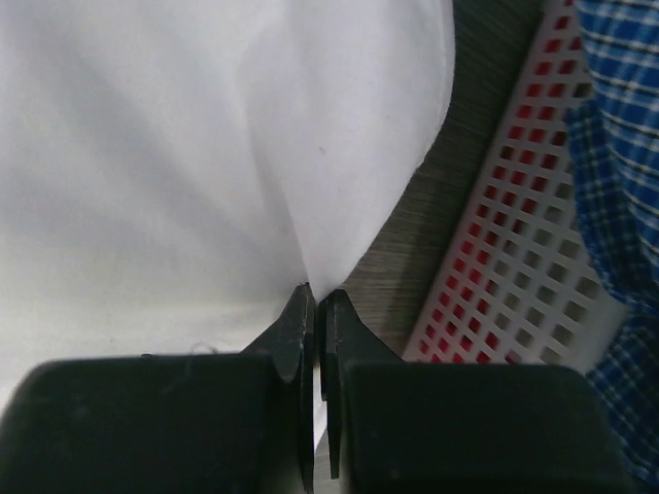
Estimate depth: point [533, 148]. [millimeters] 189
I want to know how far point [404, 323] is from the camera. [millimeters] 253
Ranking point [618, 263] and point [95, 274] by distance from the camera, which comes out farther? point [95, 274]
How much distance separates the camera from point [429, 242]? [millimeters] 235
So how far is point [105, 343] from point [618, 263]? [millimeters] 169
what depth is point [301, 165] at
[millimeters] 160
Estimate how far from the lens point [105, 343] is. [millimeters] 145
Kindly provide the distance between point [533, 148] and point [95, 274]. [millimeters] 193
